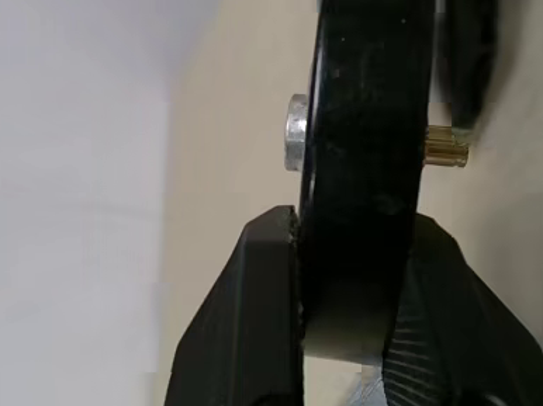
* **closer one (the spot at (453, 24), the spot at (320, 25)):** The spot at (320, 25)
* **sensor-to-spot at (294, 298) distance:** 3 inches
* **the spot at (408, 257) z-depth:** 3 inches
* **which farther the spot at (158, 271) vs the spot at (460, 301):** The spot at (158, 271)
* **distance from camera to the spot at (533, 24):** 8 inches
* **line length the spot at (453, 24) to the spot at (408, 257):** 6 inches
